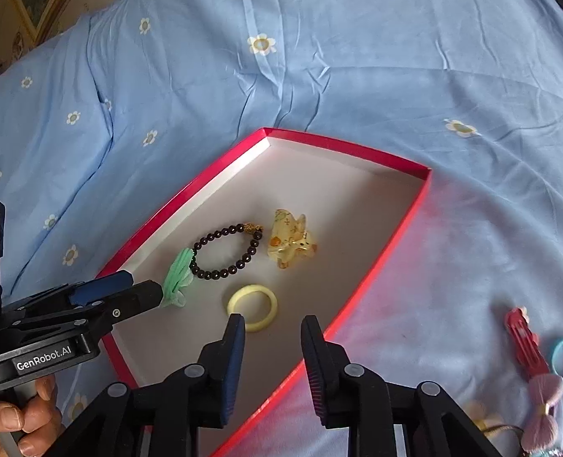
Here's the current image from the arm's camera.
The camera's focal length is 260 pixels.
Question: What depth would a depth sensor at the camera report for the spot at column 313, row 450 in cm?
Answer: The estimated depth of the spot at column 313, row 450 from the camera is 10.5 centimeters.

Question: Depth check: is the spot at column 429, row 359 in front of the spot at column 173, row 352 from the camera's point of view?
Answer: Yes

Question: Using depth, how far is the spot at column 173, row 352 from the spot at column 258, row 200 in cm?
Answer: A straight line from the spot at column 173, row 352 to the spot at column 258, row 200 would be 16.2 centimeters long.

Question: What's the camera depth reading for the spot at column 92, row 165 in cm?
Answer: The spot at column 92, row 165 has a depth from the camera of 56.9 centimeters.

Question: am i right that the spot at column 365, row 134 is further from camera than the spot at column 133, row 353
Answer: Yes

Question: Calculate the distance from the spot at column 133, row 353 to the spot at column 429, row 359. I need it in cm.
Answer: The estimated distance from the spot at column 429, row 359 to the spot at column 133, row 353 is 22.8 centimeters.

